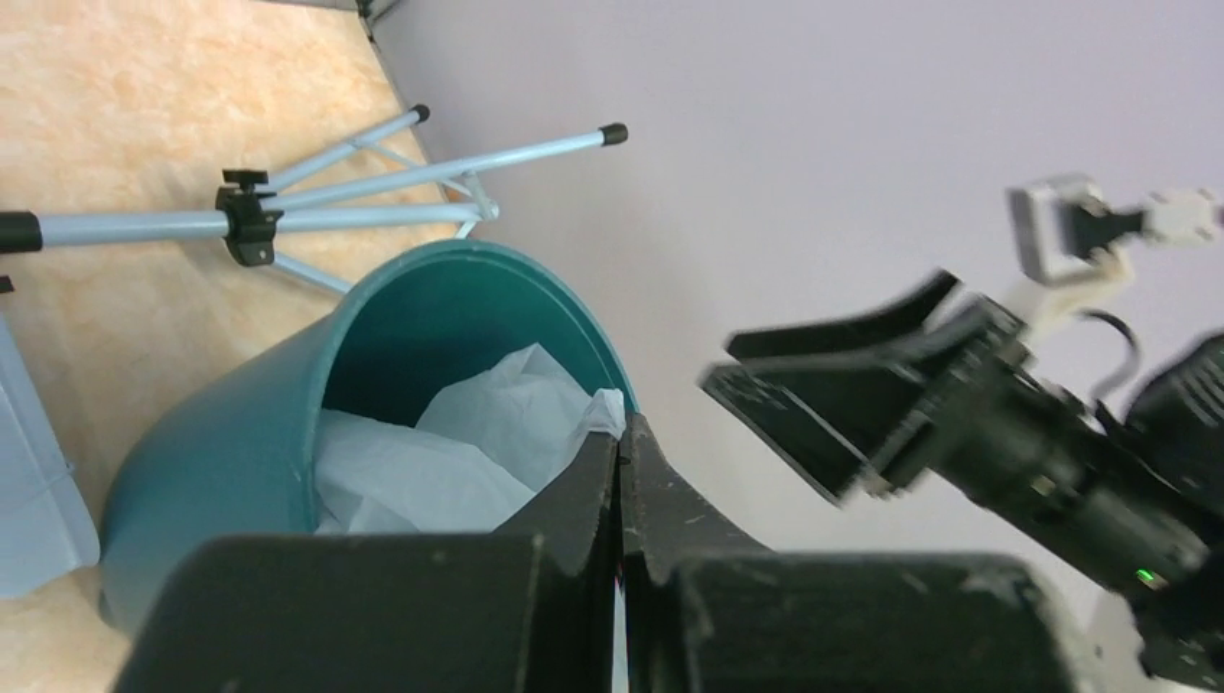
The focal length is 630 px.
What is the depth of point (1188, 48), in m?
0.47
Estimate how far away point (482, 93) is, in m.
0.73
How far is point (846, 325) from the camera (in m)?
0.33
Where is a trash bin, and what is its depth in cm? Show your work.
Position in the image: (461, 302)
Opposite edges: (104, 516), (581, 304)
Size in the image = √((581 - 104)² + (516 - 304)²) = 522 px
True size ≈ 29.6 cm
Distance = focal length · true size / size in the image = 630 · 29.6 / 522 = 35.7 cm
